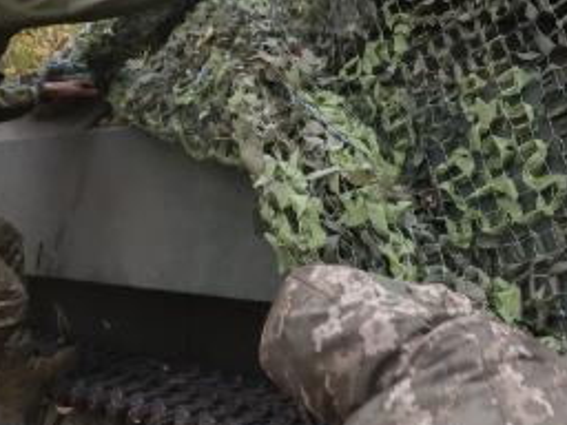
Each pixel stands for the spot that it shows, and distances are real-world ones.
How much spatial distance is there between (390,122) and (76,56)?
161 centimetres

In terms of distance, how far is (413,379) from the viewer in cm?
133

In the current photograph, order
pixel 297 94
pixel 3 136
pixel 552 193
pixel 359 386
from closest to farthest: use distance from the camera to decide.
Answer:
pixel 359 386
pixel 552 193
pixel 297 94
pixel 3 136

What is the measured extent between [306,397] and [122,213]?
250 cm

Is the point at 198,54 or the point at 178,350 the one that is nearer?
the point at 198,54

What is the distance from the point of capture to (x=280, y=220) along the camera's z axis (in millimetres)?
2636

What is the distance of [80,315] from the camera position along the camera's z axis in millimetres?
4833

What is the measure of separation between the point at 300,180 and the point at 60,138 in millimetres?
1888

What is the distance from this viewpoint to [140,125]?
367cm

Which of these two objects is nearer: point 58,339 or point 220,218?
point 220,218

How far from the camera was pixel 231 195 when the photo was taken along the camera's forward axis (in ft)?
11.0

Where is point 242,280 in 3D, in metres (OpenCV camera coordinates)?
(-0.11, 0.19, 3.26)

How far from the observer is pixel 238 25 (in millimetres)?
3393

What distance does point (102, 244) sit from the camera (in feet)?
13.3

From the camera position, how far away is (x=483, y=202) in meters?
2.75

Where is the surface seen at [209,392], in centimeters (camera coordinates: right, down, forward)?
(-23, 58, 376)

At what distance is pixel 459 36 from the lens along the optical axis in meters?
2.97

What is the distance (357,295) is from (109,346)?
3.26 metres

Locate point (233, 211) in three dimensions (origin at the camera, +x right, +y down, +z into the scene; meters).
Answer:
(-0.14, 0.00, 3.32)

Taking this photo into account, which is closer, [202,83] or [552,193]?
[552,193]

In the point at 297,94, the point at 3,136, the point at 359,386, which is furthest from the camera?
the point at 3,136

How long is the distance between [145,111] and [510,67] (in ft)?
4.23

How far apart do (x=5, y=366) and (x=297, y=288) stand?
9.96ft
